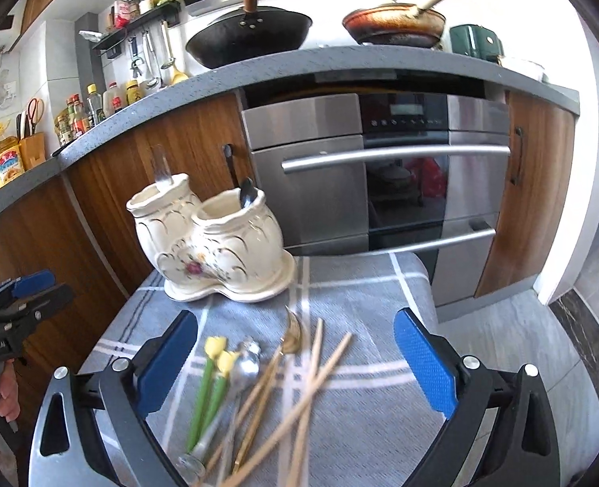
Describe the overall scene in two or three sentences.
This is a kitchen with a curved-looking counter, wooden cabinets and a built-in stainless steel appliance. In front, a table with a grey striped cloth holds a cream ceramic utensil holder and a loose group of utensils and chopsticks. Dark gripper jaws with blue pads reach in from the bottom of the view.
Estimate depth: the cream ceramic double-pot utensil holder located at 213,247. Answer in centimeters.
23.4 centimeters.
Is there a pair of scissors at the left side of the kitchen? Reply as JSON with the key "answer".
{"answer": "yes"}
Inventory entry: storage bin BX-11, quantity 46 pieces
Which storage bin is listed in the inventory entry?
Bin BX-11
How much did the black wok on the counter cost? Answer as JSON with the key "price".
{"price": "cannot tell from the photo"}
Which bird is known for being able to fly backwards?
The hummingbird is known for being able to fly backwards.
